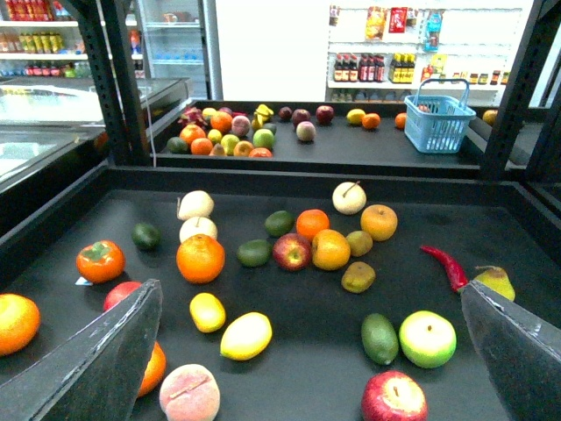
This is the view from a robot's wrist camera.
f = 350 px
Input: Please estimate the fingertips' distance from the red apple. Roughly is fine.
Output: Approx. 17 inches.
